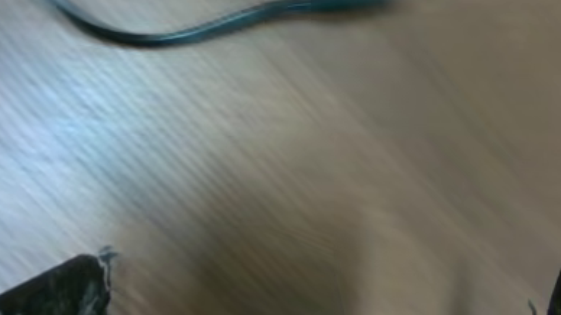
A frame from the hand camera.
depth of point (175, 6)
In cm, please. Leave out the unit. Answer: 12.9
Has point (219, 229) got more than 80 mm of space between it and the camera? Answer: yes
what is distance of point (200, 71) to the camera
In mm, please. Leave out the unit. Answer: 130
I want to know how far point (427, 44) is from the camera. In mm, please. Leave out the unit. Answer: 146
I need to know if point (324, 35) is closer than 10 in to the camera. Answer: yes
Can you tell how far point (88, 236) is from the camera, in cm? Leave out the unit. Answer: 12.1
